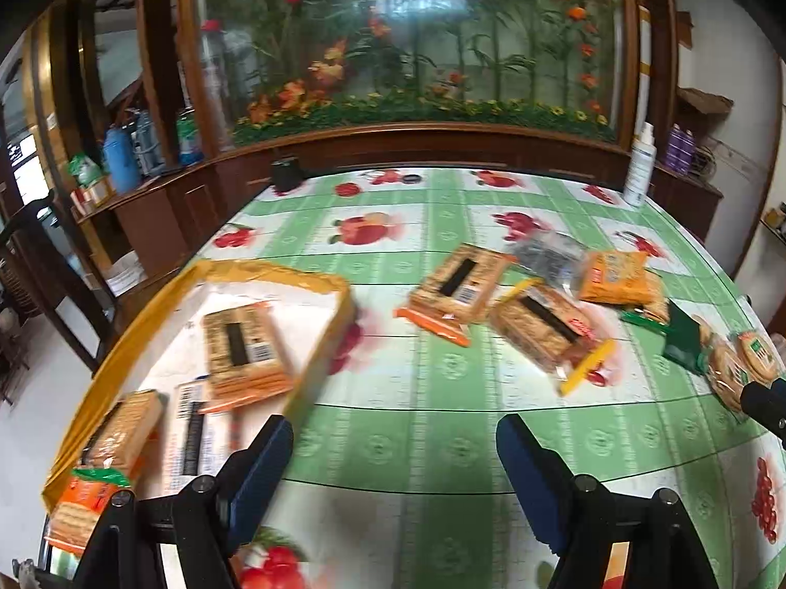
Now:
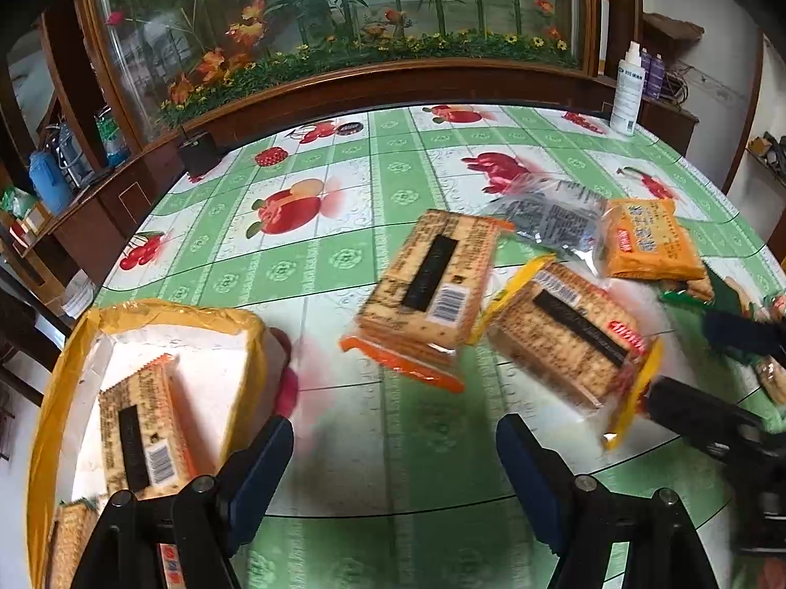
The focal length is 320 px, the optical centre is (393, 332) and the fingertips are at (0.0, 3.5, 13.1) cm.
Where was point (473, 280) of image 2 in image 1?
[484, 285]
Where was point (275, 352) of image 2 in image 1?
[352, 308]
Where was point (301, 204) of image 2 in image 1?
[372, 228]
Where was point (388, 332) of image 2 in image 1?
[426, 305]
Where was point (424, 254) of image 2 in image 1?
[456, 268]
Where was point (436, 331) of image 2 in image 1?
[456, 307]
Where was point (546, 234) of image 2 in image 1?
[539, 267]
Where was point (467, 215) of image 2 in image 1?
[487, 249]
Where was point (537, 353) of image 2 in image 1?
[516, 326]
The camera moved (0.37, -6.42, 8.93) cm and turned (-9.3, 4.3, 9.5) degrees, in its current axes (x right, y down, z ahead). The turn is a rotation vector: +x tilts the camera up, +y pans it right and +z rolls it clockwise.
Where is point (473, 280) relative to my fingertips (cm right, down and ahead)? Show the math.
In image 1: (484, 285)
Lens distortion: small
With the camera's turn undone = (484, 285) rotated by (9.3, -4.3, -9.5) degrees = (448, 219)
Shift in y = 219 - 280 = -61 px
Pixels from centre = 219 - 332 = -113 px
Depth = (focal length * move down - pixels from centre * move ahead) / shift = (320 * (-6.42) - (-113) * 8.93) / (-61) = (-2054.4 - (-1009.09)) / (-61) = -1045.31 / (-61) = 17.1 cm
Right of the camera ~ 4.4 cm
Down from the camera ~ -2.9 cm
Offset = (right, down, depth) - fingertips = (4.4, -2.9, 17.1) - (0.0, 3.5, 13.1) = (4.4, -6.4, 4.0) cm
Is that point where the fingertips would close? no
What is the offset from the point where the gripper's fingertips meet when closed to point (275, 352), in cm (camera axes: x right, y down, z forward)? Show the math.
In image 1: (352, 308)
Lens distortion: small
With the camera's turn undone = (352, 308) rotated by (9.3, -4.3, -9.5) degrees = (318, 264)
Shift in y = 264 - 352 = -88 px
Pixels from centre = 264 - 332 = -68 px
Depth = (focal length * move down - pixels from centre * move ahead) / shift = (320 * (-6.42) - (-68) * 8.93) / (-88) = (-2054.4 - (-607.24)) / (-88) = -1447.16 / (-88) = 16.4 cm
Right of the camera ~ -6.4 cm
Down from the camera ~ 1.1 cm
Offset = (right, down, depth) - fingertips = (-6.4, 1.1, 16.4) - (0.0, 3.5, 13.1) = (-6.4, -2.4, 3.3) cm
Is that point where the fingertips would close? no
